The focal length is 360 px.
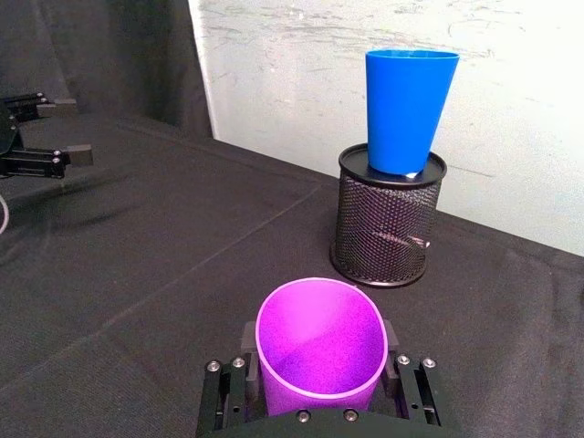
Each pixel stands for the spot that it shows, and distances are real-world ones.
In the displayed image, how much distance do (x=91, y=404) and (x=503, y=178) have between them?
2.124ft

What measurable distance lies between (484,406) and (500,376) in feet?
0.094

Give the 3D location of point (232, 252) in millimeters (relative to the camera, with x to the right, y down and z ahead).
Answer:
(-57, 31, 347)

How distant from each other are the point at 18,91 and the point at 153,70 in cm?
27.7

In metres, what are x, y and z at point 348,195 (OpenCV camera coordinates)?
(0.045, -0.019, 0.285)

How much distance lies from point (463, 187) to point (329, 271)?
1.480 feet

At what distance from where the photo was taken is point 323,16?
70.5 cm

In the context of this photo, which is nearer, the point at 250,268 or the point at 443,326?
the point at 443,326

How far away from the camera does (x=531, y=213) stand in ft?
1.973

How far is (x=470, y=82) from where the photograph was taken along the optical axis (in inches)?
22.88

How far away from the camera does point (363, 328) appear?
15.8cm

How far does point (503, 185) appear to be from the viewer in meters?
0.612

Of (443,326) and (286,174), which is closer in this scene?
(443,326)

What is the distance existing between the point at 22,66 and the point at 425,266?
31.49 inches

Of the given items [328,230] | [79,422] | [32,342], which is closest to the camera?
[79,422]

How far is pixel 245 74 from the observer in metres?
0.912

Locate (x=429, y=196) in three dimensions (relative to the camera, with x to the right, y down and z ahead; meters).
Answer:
(0.103, -0.017, 0.269)

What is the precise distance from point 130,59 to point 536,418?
2.990 ft

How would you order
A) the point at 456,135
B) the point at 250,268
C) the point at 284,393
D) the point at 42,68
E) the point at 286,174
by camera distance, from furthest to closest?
1. the point at 42,68
2. the point at 456,135
3. the point at 286,174
4. the point at 250,268
5. the point at 284,393

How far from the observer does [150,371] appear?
233mm

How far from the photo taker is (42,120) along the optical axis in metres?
0.726

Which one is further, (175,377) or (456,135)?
(456,135)

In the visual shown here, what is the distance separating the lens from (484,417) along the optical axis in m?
0.209
